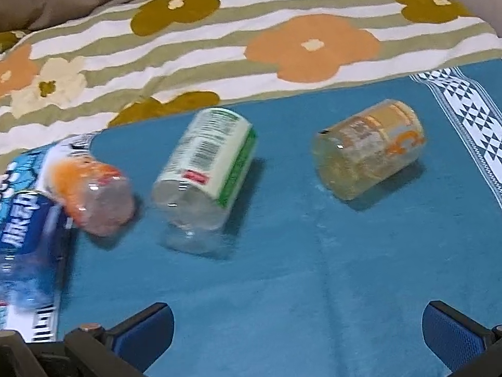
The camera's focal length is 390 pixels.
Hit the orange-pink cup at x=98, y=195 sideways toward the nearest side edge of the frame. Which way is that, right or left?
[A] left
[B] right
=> A
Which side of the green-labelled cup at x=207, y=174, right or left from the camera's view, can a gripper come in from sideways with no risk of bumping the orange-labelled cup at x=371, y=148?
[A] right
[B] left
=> B
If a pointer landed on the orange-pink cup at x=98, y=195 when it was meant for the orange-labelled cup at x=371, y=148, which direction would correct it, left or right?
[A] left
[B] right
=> B
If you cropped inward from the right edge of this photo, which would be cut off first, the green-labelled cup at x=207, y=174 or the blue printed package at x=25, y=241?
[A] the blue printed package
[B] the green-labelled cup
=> B
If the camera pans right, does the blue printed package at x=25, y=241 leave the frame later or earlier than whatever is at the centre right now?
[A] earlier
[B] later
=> A
